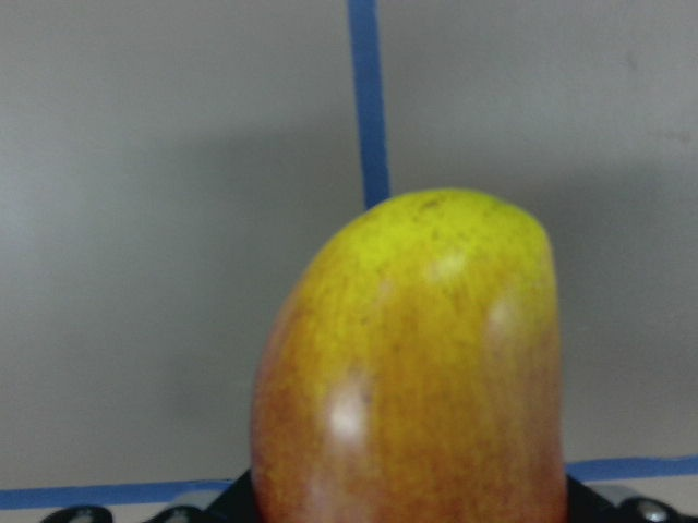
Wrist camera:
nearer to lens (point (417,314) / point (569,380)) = point (417,314)
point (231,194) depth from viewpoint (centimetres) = 19.1
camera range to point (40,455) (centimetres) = 21.7
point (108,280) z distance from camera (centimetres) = 20.0
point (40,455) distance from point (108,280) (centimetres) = 8.7
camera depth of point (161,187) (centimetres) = 19.1
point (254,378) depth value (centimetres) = 20.7
